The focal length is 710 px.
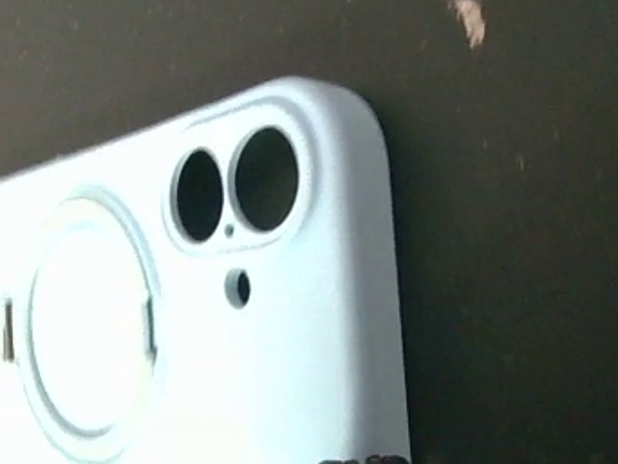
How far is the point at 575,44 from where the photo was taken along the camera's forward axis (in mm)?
88

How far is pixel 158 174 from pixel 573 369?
0.076m

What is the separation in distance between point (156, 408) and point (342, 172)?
0.056 metres

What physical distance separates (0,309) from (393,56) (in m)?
0.114

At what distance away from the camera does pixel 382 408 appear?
3.79 inches

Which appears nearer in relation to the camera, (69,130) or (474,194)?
(474,194)

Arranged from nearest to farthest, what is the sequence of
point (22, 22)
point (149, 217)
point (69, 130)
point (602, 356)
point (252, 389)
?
1. point (602, 356)
2. point (252, 389)
3. point (149, 217)
4. point (69, 130)
5. point (22, 22)

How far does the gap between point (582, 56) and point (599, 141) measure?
0.036 feet

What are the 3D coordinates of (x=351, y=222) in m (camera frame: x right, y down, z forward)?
(0.006, -0.001, 0.097)

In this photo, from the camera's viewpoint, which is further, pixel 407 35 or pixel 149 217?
pixel 149 217

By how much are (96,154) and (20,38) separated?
0.084 meters

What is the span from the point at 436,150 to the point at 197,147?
40 mm

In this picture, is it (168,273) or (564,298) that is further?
(168,273)

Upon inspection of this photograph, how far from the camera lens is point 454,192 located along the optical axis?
0.101 metres

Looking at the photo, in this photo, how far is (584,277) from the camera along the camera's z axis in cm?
8.7

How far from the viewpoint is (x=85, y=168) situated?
0.472ft

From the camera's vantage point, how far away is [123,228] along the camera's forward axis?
132 millimetres

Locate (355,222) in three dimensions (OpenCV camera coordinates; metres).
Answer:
(0.006, -0.001, 0.098)

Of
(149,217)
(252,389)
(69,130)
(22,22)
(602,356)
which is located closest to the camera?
(602,356)

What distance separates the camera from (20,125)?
8.01 inches

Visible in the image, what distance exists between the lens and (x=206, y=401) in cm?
11.4

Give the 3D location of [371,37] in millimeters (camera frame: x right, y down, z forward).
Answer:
(10, -31, 112)

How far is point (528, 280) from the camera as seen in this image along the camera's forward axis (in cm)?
9.2
